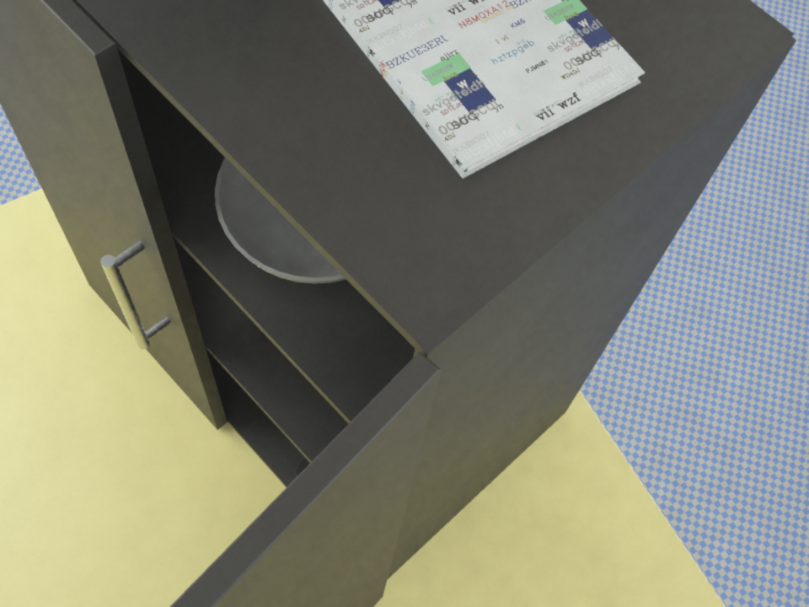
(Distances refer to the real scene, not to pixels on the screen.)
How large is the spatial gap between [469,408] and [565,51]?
0.816 feet

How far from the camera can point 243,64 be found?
55.7 centimetres

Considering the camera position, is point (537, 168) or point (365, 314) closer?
point (537, 168)

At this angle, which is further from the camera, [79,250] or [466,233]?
[79,250]

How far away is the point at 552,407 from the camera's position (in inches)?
40.94

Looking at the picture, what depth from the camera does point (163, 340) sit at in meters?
1.024

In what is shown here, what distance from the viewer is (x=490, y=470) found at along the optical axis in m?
1.042

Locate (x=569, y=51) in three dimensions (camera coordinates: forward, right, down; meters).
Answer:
(0.563, 0.092, -0.141)

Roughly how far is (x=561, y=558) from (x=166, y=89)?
74.6 centimetres

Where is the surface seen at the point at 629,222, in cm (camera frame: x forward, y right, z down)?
(62.0, 13.8, -5.0)

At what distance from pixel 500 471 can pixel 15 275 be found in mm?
621

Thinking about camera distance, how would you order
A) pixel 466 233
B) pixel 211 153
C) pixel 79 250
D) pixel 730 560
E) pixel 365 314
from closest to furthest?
pixel 466 233 < pixel 365 314 < pixel 211 153 < pixel 79 250 < pixel 730 560

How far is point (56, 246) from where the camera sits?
1.228 m

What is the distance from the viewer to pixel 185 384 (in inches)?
43.25

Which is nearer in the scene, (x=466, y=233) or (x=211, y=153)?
(x=466, y=233)

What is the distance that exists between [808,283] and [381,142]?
1736 millimetres

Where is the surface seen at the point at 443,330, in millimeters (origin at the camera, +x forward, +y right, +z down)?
(494, 19, 13)

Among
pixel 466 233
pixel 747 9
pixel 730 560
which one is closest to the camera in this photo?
pixel 466 233

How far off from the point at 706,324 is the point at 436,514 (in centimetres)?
118.1

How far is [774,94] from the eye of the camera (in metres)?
2.266

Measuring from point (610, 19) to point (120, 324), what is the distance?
77.8cm

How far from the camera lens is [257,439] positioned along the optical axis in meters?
1.130

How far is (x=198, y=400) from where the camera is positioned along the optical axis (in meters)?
1.106
